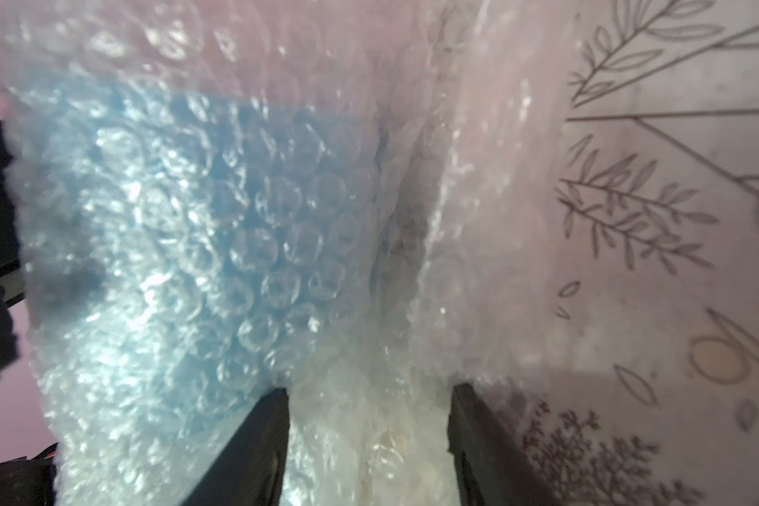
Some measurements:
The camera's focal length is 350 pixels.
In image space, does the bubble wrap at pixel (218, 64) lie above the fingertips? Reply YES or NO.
YES

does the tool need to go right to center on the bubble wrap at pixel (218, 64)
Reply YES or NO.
NO

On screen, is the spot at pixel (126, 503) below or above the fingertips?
below

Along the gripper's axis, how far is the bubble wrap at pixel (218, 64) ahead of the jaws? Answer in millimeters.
7 millimeters

